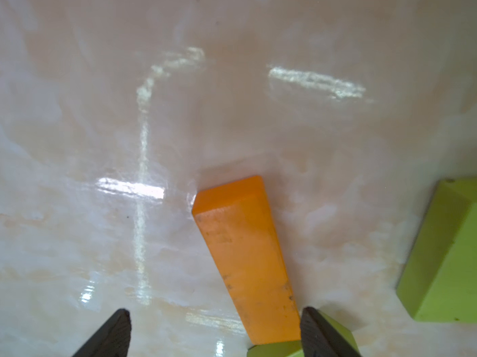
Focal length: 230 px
What's the lateral misalignment of the loose orange block at x=245, y=257 relative to the jaws?
0.014 metres to the right.
Checking: how far is the loose orange block at x=245, y=257 from my camera right now?
0.095 metres.
Find the gripper-frame vertical offset from the pointing axis to the loose orange block at x=245, y=257.
0.024 metres up.
